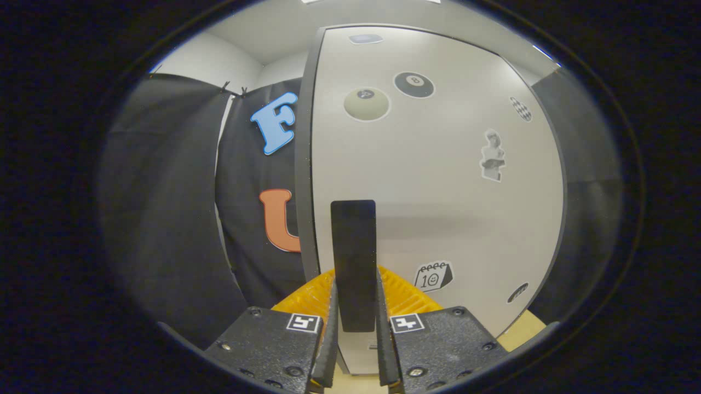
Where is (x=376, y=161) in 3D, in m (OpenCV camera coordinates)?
(0.020, -0.041, 0.164)

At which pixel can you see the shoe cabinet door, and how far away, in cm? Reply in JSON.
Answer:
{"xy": [437, 180], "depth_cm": 16.3}

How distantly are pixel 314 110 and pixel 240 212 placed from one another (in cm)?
77.2

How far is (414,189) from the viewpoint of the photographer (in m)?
0.163

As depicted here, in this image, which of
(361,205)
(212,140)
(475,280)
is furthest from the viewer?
(212,140)

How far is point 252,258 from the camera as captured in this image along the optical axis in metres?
0.708

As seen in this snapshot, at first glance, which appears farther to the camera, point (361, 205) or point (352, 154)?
point (352, 154)

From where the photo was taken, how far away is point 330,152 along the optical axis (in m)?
0.164

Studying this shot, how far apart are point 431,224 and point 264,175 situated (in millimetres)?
773

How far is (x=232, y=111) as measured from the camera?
0.740 meters

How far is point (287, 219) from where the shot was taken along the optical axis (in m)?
0.715

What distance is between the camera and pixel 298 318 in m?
0.061

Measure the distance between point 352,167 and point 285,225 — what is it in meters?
0.650

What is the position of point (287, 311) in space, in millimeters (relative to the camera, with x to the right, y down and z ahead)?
(-39, 73, 74)

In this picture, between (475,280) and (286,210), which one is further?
(286,210)

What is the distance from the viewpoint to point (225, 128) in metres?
0.729

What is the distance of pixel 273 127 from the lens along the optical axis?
0.745m

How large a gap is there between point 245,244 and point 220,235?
15.6 cm
